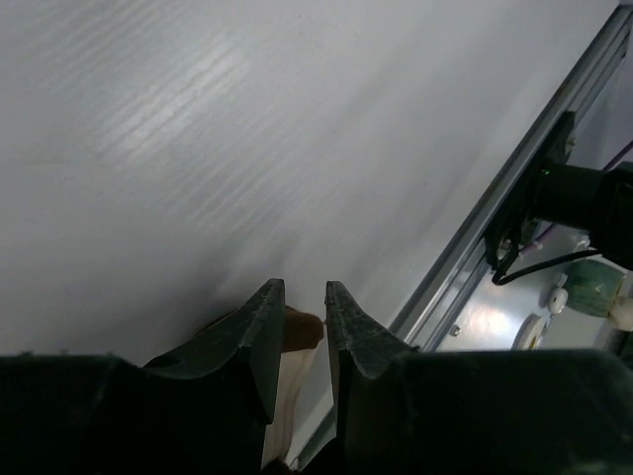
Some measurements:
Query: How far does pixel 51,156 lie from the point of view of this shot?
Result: Its depth is about 4.2 inches.
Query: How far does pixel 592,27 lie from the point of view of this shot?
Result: Its depth is about 16.1 inches.
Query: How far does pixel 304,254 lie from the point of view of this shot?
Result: Its depth is about 7.7 inches.
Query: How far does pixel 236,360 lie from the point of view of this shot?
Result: Its depth is about 3.1 inches.
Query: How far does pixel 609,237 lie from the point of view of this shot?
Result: Its depth is about 14.0 inches.
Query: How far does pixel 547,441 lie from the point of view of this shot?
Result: Its depth is about 1.2 inches.
